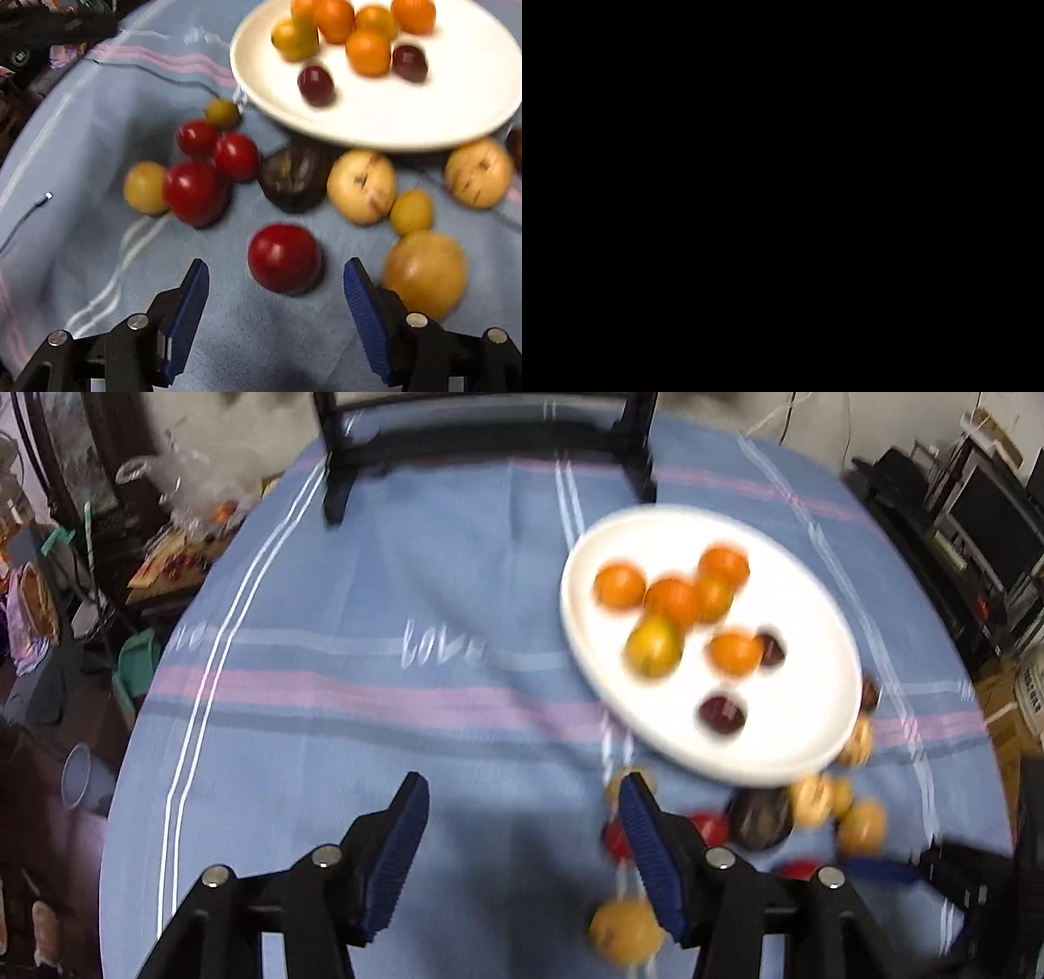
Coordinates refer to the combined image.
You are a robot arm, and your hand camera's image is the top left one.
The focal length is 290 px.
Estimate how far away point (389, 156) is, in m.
0.180
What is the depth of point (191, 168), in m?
0.175
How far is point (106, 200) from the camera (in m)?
0.224
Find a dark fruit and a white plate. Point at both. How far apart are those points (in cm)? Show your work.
Dark fruit: pixel (294, 176), depth ~ 16.5 cm
White plate: pixel (470, 105), depth ~ 17.4 cm
Offset across the image ~ 14.5 cm
Depth offset = 17.4 - 16.5 = 0.9 cm
Straight-line distance = sqrt(offset across the image**2 + depth offset**2) = sqrt(14.5**2 + 0.9**2) = 14.5 cm
